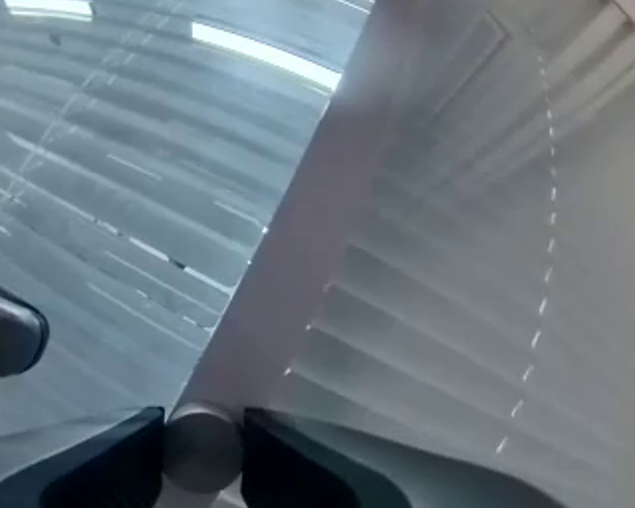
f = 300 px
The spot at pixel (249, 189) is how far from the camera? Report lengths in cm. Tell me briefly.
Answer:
The spot at pixel (249, 189) has a depth from the camera of 16 cm.
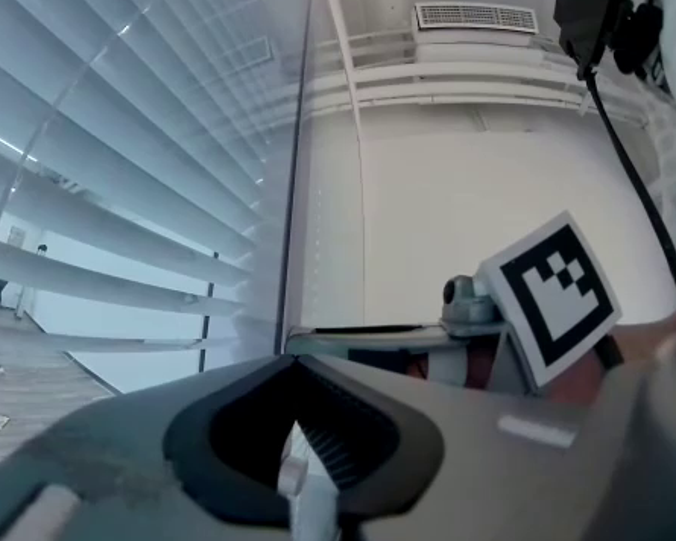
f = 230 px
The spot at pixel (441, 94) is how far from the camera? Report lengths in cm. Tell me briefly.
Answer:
The spot at pixel (441, 94) has a depth from the camera of 153 cm.
